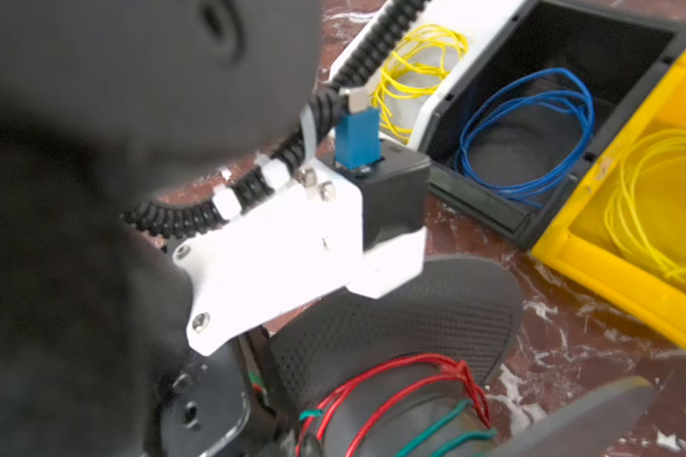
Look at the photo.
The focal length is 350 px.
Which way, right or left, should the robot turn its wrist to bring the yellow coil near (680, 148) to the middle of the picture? right
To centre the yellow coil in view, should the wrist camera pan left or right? right
